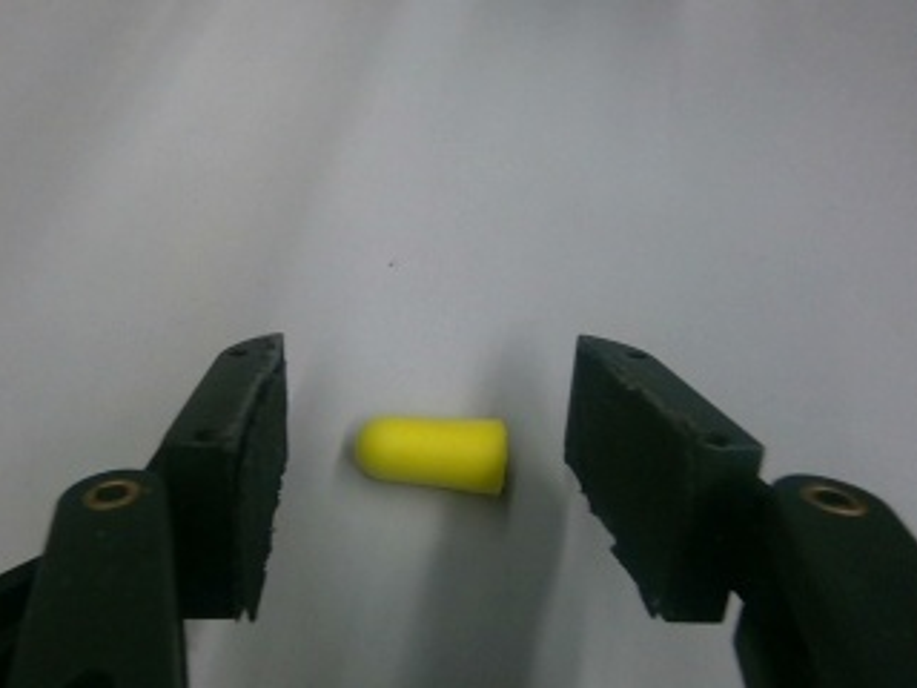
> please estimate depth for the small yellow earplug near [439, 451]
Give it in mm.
102mm
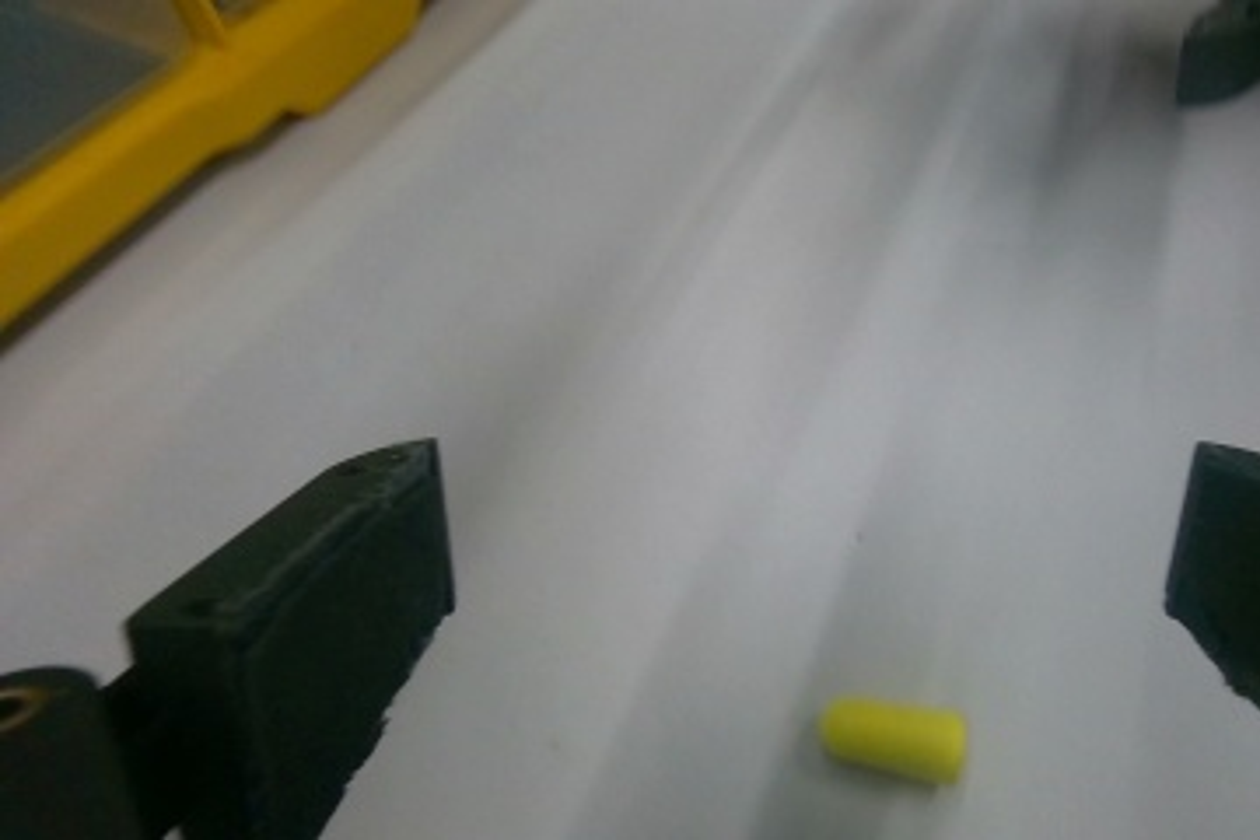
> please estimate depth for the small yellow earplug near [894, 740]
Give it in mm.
131mm
